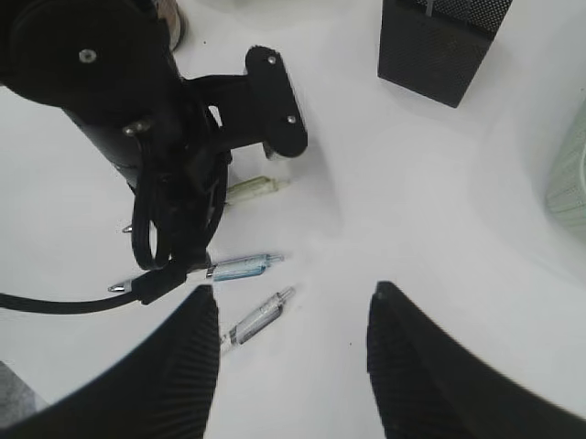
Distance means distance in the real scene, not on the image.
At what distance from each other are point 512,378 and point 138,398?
33.1 centimetres

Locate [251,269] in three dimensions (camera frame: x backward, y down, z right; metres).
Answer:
(-0.364, 0.054, -0.035)

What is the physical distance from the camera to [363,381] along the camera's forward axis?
1.125 feet

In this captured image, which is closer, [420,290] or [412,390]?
[412,390]

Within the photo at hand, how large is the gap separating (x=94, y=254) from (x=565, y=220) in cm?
37.5

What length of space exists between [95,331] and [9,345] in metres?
0.082

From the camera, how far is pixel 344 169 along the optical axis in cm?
37.6

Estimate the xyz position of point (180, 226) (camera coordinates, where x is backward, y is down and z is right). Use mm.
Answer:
(-260, 14, -66)

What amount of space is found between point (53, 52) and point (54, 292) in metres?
0.296

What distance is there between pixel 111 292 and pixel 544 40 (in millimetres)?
418

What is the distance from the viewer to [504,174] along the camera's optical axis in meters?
0.356

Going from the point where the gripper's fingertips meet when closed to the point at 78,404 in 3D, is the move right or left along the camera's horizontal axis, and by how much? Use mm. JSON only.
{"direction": "left", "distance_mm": 31}

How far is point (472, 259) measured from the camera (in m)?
0.347

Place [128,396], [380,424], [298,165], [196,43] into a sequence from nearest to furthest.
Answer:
[128,396], [380,424], [298,165], [196,43]

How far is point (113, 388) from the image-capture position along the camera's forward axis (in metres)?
0.073

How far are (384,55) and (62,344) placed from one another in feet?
1.170

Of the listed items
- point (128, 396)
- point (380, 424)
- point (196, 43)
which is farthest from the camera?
point (196, 43)

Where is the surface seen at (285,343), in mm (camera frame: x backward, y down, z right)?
(-357, 112, -8)

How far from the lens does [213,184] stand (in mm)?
267

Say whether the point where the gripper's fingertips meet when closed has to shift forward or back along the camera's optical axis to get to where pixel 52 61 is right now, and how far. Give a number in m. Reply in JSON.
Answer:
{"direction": "forward", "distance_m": 0.042}

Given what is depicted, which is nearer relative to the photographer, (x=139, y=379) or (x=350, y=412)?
(x=139, y=379)

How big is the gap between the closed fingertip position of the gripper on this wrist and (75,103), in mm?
125

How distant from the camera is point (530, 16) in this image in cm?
37.7

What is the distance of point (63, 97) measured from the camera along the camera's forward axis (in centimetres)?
17.7

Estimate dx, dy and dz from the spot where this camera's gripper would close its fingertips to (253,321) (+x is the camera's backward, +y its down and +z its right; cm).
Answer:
(-23.5, 6.9, -3.2)

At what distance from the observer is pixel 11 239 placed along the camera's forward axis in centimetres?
41.1

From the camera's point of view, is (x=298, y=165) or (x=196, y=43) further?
(x=196, y=43)
